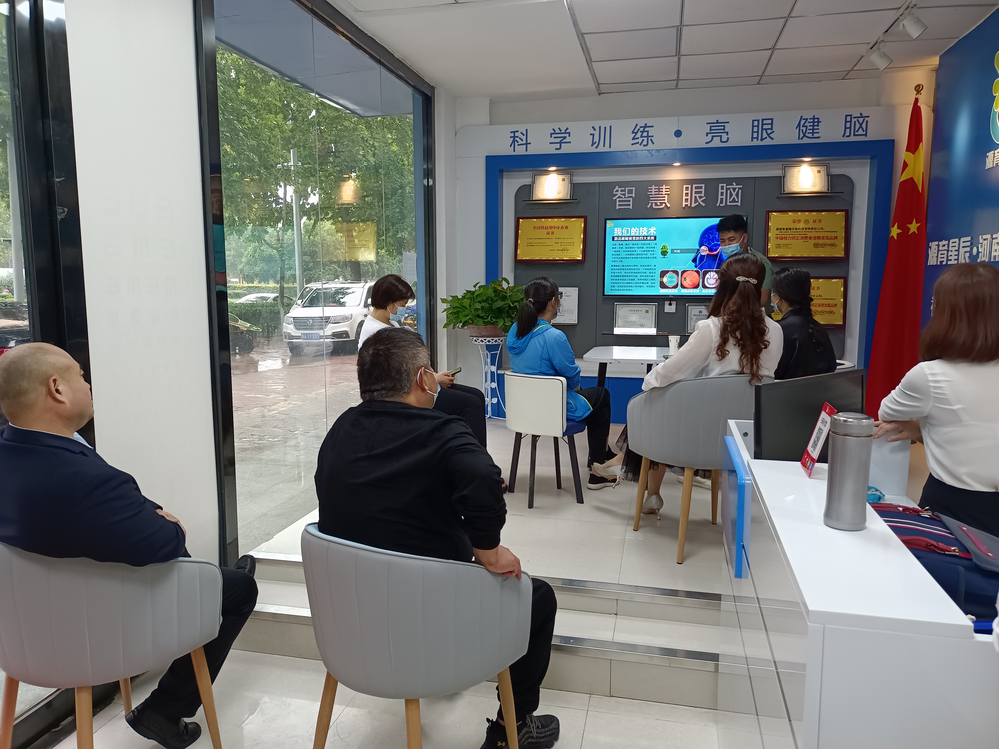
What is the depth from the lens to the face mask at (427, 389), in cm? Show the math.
Edges: (419, 369), (435, 405)
Real size parallel to the image plane ≈ 11.3 cm
Size in pixels = √((435 - 419)² + (405 - 369)²) = 39 px
Focal length ≈ 720 px
Distance = focal length × real size / size in pixels = 720 × 11.3 / 39 = 208.6 cm
